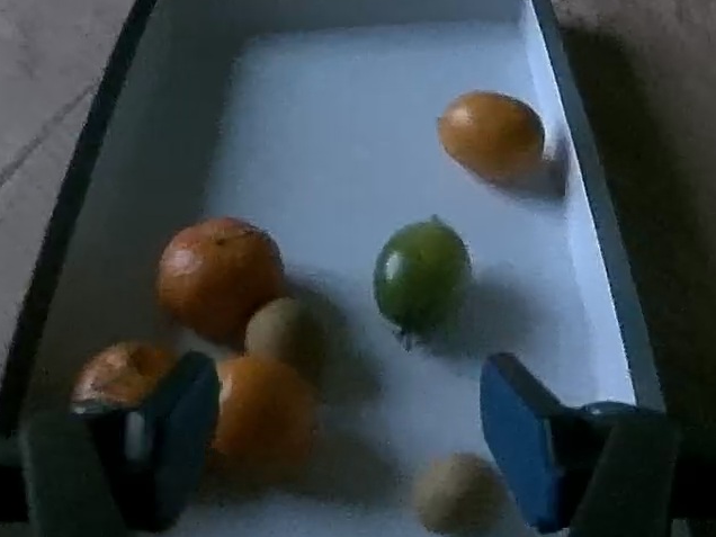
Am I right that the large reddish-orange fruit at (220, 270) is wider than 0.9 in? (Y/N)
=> Y
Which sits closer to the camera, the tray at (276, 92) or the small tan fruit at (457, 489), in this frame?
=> the small tan fruit
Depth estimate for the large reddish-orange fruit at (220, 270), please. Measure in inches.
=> roughly 9.9 in
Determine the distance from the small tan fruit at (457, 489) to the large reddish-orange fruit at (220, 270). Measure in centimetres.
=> roughly 9.7 cm
